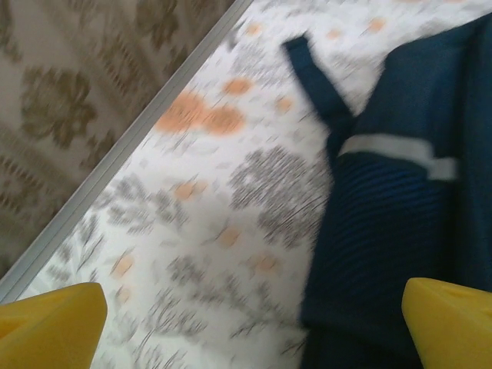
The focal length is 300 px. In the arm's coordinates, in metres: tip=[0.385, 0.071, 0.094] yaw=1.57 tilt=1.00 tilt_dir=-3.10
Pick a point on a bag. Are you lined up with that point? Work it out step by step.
Bag: at (400, 231)
Where the gripper would land if lowered vertically: (265, 325)
Offset right in the image ≈ 0.056 m
Offset up in the image ≈ 0.025 m
Image right, in the arm's axes = (cos(yaw), sin(yaw)) = (cos(1.57), sin(1.57)) = (0.001, 1.000)
Image up, in the arm's axes = (-sin(yaw), cos(yaw)) = (-1.000, 0.001)
Move = offset right × image right + offset up × image up = 0.056 × (0.001, 1.000) + 0.025 × (-1.000, 0.001) = (-0.025, 0.056) m
Target = tip + move = (0.385, 0.071) + (-0.025, 0.056) = (0.360, 0.127) m
Length of the move = √((-0.025)² + 0.056²) = 0.061 m
Lined up (within 0.02 m)? 0.061 ≥ 0.02, so no
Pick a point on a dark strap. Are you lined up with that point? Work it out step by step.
Dark strap: at (311, 73)
Where the gripper would land if lowered vertically: (265, 325)
Offset right in the image ≈ 0.047 m
Offset up in the image ≈ 0.194 m
Image right, in the arm's axes = (cos(yaw), sin(yaw)) = (cos(1.57), sin(1.57)) = (0.001, 1.000)
Image up, in the arm's axes = (-sin(yaw), cos(yaw)) = (-1.000, 0.001)
Move = offset right × image right + offset up × image up = 0.047 × (0.001, 1.000) + 0.194 × (-1.000, 0.001) = (-0.194, 0.047) m
Target = tip + move = (0.385, 0.071) + (-0.194, 0.047) = (0.191, 0.118) m
Length of the move = √((-0.194)² + 0.047²) = 0.200 m
Lined up (within 0.02 m)? 0.200 ≥ 0.02, so no
